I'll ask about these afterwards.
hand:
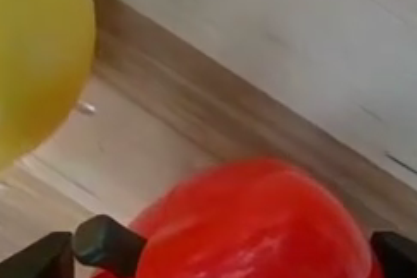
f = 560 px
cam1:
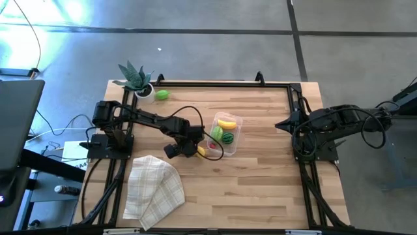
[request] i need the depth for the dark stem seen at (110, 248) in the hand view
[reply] 3.4 inches
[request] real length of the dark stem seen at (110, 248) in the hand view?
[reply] 0.5 inches
